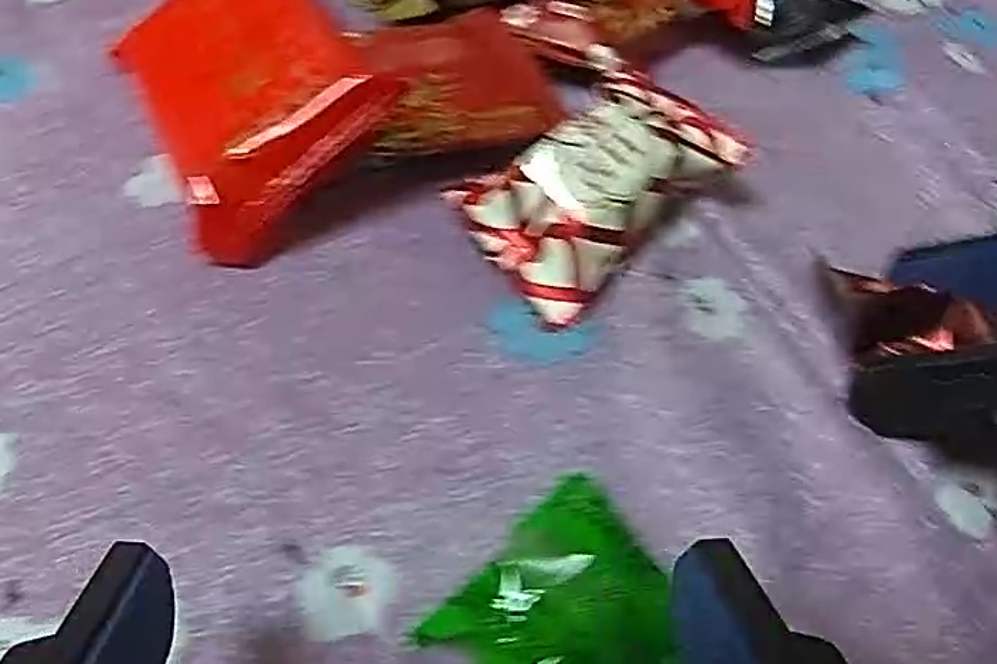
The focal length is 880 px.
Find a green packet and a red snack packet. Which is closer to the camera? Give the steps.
Green packet: pixel (561, 619), depth ≈ 14.2 cm
Red snack packet: pixel (254, 88), depth ≈ 19.9 cm
Comparison: 14.2 < 19.9
Closer to the camera: green packet
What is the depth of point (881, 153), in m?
0.233
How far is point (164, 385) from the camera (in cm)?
18.0
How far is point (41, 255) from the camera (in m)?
0.203
